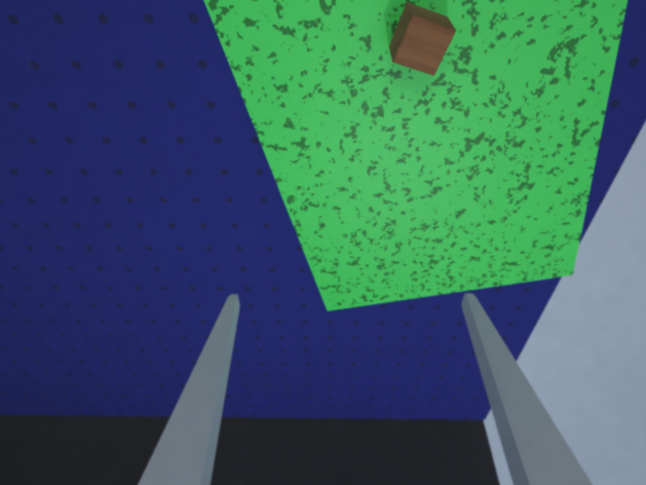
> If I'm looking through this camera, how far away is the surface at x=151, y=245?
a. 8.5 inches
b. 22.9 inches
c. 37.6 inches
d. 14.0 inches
d.
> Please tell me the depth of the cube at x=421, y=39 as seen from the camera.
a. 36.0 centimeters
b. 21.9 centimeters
b.
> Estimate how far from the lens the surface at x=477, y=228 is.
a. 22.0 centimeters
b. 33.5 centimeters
b.
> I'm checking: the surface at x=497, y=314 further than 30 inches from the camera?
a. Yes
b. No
b.
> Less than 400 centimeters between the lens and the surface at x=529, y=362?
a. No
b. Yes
b.
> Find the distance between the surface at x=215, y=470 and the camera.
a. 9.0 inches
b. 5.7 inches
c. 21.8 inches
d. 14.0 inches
c.
